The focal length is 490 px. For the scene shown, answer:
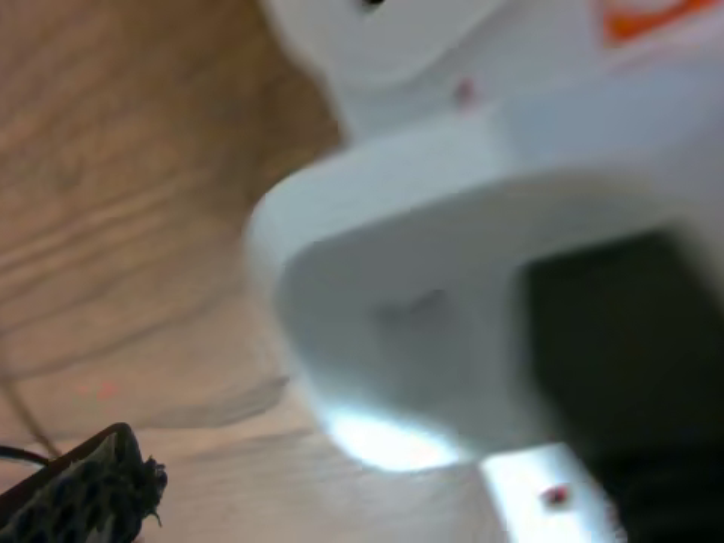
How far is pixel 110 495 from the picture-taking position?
0.08 m

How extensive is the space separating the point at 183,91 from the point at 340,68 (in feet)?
0.18

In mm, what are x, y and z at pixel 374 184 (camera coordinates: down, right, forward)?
(-11, 2, 60)

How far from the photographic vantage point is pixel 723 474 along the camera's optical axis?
62 millimetres

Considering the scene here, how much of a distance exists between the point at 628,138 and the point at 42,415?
0.20 metres

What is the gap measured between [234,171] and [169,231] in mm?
28

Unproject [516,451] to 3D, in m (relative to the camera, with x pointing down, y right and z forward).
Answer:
(0.026, 0.022, 0.070)

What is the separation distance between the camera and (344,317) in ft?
0.21

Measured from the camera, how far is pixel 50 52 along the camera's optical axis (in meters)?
0.12

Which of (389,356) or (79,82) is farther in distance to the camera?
(79,82)

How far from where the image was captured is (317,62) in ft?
0.26

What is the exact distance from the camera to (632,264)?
52 millimetres

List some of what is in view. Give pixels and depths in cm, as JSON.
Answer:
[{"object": "black plug", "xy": [641, 347], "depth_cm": 5.5}]

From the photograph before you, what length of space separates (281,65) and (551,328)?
3.35 inches

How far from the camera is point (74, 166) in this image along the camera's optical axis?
13.1 centimetres

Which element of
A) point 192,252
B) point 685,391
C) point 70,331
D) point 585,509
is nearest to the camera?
point 685,391

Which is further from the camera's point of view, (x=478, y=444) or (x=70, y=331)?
(x=70, y=331)

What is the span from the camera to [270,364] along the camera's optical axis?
0.15 metres
